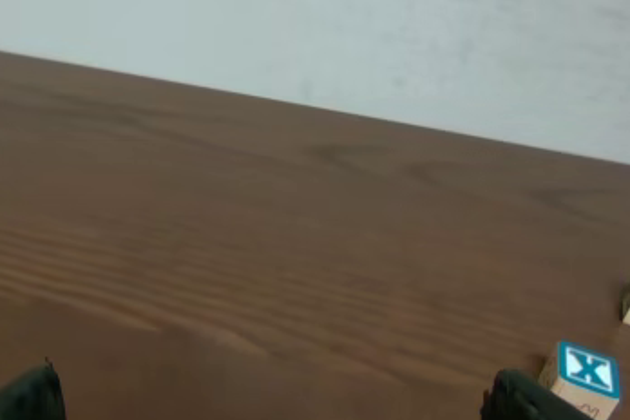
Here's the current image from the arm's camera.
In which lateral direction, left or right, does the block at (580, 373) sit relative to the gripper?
right
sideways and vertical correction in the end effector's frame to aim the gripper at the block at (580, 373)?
154mm to the right; 141mm down
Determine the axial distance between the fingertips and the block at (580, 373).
approx. 155mm
